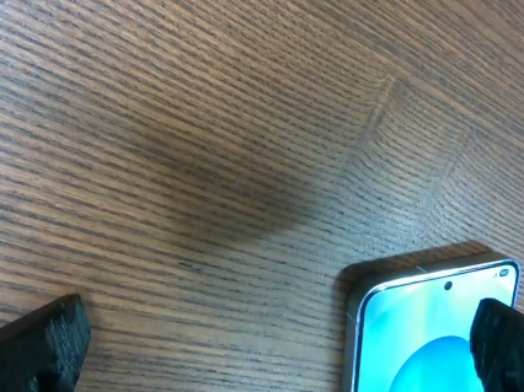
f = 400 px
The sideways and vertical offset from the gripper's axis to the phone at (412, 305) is 42 mm right and 23 mm down.
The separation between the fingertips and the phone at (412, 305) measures 56 mm.
